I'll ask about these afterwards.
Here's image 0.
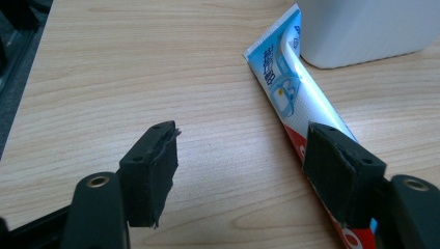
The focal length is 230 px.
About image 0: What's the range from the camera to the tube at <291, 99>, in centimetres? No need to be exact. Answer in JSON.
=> {"result_cm": 14}
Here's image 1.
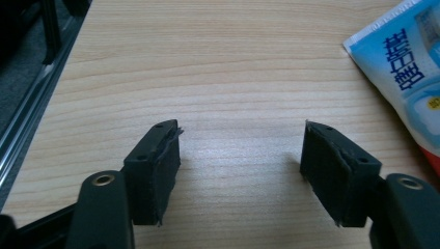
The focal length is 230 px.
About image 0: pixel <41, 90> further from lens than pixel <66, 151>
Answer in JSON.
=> {"result": true}
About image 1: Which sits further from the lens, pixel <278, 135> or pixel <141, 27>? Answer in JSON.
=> {"result": "pixel <141, 27>"}
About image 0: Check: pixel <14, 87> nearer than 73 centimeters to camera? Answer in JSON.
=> {"result": false}
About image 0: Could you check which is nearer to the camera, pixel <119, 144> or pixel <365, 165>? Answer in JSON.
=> {"result": "pixel <365, 165>"}
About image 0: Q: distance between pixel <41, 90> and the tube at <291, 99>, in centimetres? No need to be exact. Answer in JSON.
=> {"result_cm": 19}
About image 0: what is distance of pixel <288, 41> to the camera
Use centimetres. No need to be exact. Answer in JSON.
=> {"result_cm": 15}
